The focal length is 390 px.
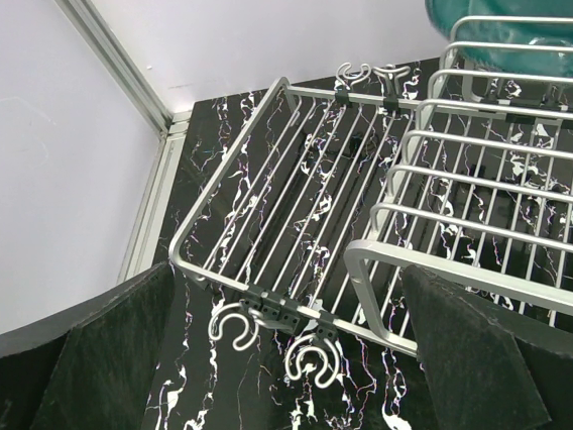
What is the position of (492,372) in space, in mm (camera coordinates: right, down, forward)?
(46, 35, 84)

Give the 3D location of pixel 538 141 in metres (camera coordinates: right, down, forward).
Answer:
(0.318, -0.092, 0.487)

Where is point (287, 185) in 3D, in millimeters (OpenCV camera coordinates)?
(1, -42, 557)

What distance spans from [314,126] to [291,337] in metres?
0.325

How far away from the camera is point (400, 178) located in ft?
0.871

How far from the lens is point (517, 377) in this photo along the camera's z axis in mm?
75

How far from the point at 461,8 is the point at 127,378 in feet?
1.070

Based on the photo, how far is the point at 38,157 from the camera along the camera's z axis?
1.633 feet

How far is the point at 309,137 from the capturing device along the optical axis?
59.8 cm

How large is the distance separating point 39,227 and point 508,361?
542 mm

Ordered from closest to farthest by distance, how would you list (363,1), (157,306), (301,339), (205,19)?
(157,306), (301,339), (363,1), (205,19)

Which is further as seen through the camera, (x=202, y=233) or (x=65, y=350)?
(x=202, y=233)

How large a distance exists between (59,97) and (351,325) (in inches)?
19.00

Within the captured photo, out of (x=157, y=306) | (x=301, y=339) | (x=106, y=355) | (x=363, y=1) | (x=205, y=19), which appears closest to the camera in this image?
(x=106, y=355)

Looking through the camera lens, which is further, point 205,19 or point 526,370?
point 205,19

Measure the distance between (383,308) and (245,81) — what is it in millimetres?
457

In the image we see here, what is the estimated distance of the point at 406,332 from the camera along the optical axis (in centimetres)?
40.4

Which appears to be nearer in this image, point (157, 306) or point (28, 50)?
point (157, 306)

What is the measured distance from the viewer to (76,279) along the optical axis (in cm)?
53.6

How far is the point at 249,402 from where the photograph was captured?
410 millimetres

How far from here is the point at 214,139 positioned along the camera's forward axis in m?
0.657

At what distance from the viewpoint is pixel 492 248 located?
429 mm

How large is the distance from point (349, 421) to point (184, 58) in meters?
0.580
